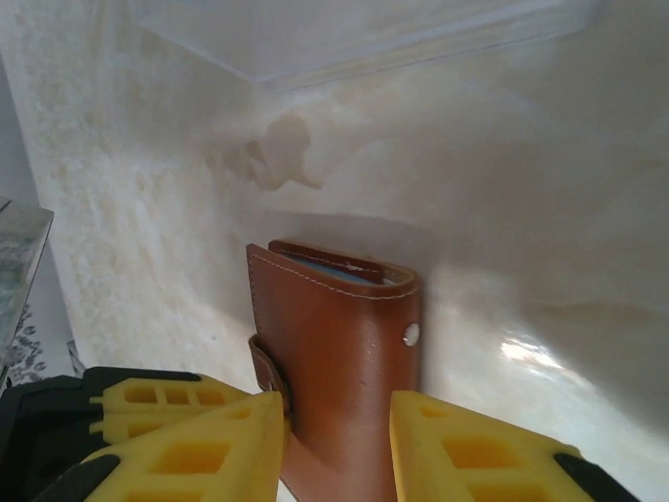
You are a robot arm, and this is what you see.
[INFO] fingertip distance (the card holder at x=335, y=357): 3.1 centimeters
